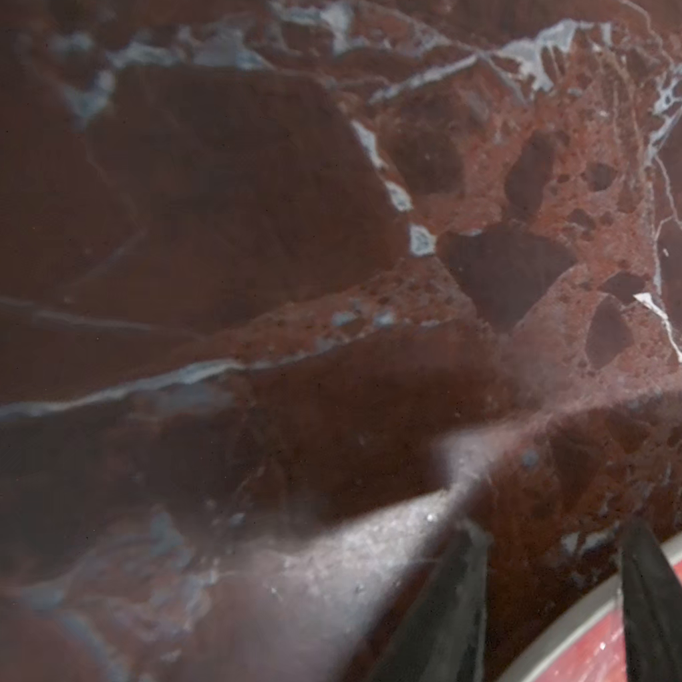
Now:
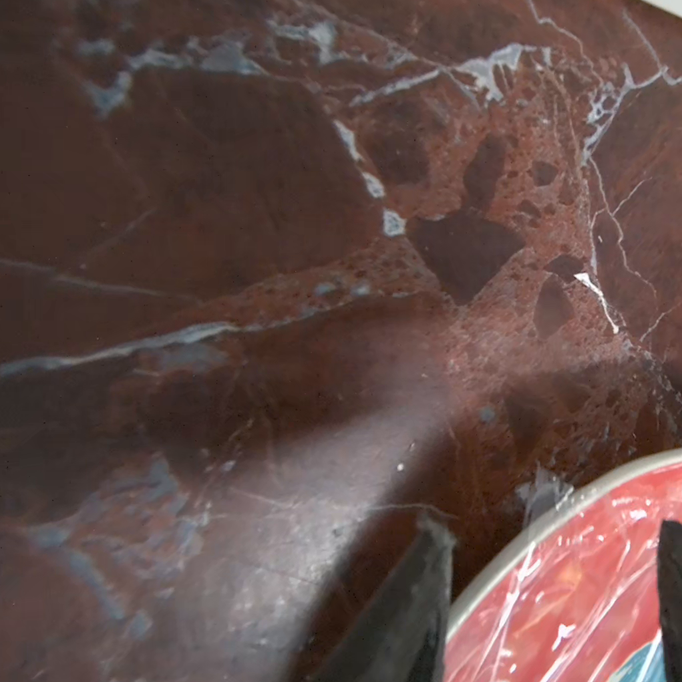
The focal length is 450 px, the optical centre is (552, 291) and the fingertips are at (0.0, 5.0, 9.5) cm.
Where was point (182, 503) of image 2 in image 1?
[187, 559]
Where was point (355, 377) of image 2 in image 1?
[378, 418]
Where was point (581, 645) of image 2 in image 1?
out of view
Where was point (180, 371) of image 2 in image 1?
[181, 415]
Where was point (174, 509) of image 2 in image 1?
[179, 566]
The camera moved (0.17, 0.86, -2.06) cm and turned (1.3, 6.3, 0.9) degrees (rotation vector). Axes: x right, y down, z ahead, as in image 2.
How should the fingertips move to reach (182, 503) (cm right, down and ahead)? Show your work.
In image 1: (187, 559)
Lens distortion: small
Without the rotation = (187, 559) rotated by (-1.3, -6.3, -0.9) degrees = (95, 609)
Shift in y = 609 - 503 = 106 px
Pixels from centre = 609 - 291 = 318 px
Depth = (focal length × move down - pixels from centre × move ahead) / shift = (450 × 0.86 - 318 × (-2.06)) / 106 = (387 - (-655.08)) / 106 = 1042.08 / 106 = 9.8 cm
Right of the camera ≈ -8.1 cm
Down from the camera ≈ 4.3 cm
Offset = (right, down, depth) - fingertips = (-8.1, 4.3, 9.8) - (0.0, 5.0, 9.5) = (-8.1, -0.7, 0.3) cm
Would closing now pinch that exact spot? no
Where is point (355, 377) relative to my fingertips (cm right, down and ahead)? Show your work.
In image 1: (378, 418)
Lens distortion: small
Without the rotation = (378, 418) rotated by (-1.3, -6.3, -0.9) degrees = (319, 439)
Shift in y = 439 - 377 = 62 px
Pixels from centre = 439 - 291 = 148 px
Depth = (focal length × move down - pixels from centre × move ahead) / shift = (450 × 0.86 - 148 × (-2.06)) / 62 = (387 - (-304.88)) / 62 = 691.88 / 62 = 11.2 cm
Right of the camera = (x - centre x) × depth / focal length = (355 - 552) × 11.2 / 450 = -4.9 cm
Down from the camera = (y - centre y) × depth / focal length = (377 - 291) × 11.2 / 450 = 2.1 cm
Offset = (right, down, depth) - fingertips = (-4.9, 2.1, 11.2) - (0.0, 5.0, 9.5) = (-4.9, -2.9, 1.7) cm
Would closing now pinch that exact spot? no
